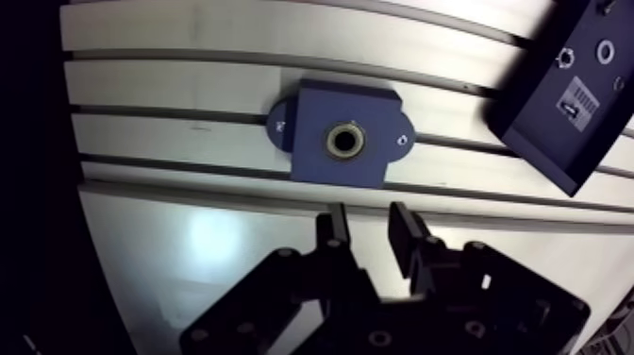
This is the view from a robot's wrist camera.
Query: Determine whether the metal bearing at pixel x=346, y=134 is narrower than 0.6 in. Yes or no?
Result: no
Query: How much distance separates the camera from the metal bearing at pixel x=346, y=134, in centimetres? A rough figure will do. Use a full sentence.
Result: The z-distance from the camera to the metal bearing at pixel x=346, y=134 is 27 cm.
